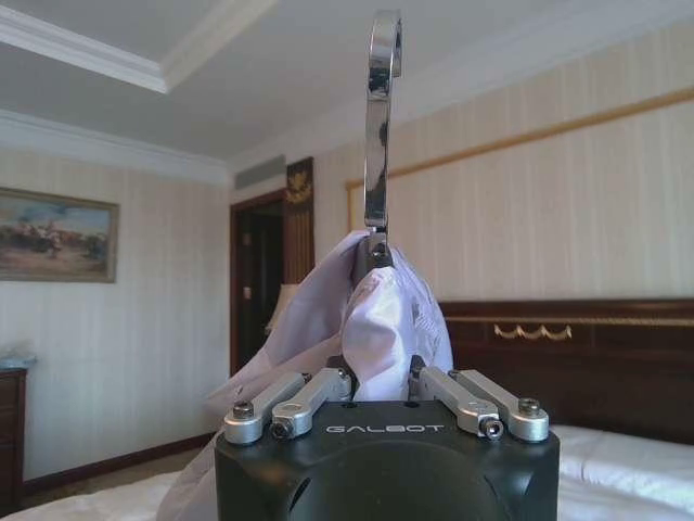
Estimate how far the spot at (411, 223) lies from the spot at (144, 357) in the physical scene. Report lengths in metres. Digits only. 2.38
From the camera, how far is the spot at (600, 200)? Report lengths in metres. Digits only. 1.83
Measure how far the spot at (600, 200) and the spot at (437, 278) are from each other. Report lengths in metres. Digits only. 0.88
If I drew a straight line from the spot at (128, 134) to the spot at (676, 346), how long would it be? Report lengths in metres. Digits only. 3.64
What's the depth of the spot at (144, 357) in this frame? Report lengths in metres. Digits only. 3.38
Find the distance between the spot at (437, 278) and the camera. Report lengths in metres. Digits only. 2.38
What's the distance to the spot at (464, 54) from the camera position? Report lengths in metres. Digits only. 2.29
